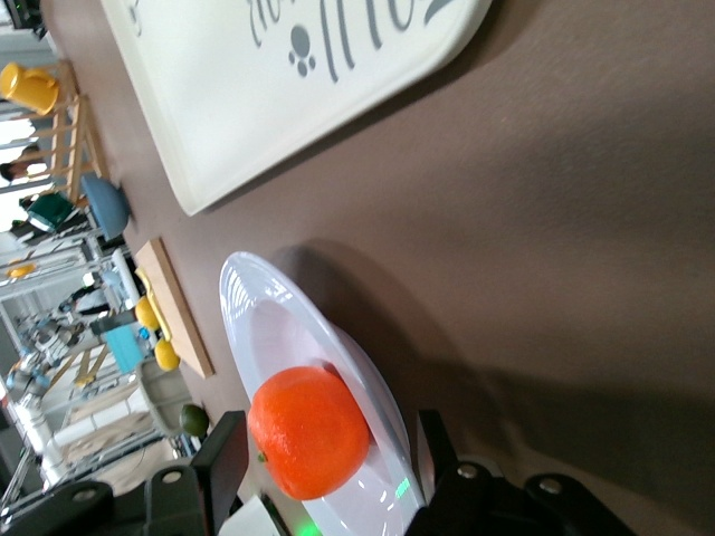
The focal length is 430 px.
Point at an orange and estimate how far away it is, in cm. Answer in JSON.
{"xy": [306, 421], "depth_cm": 23.0}
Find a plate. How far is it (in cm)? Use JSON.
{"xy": [279, 332], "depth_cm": 28.8}
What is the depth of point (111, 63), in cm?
51.5
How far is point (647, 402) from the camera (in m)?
0.11
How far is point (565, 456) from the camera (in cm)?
14.0
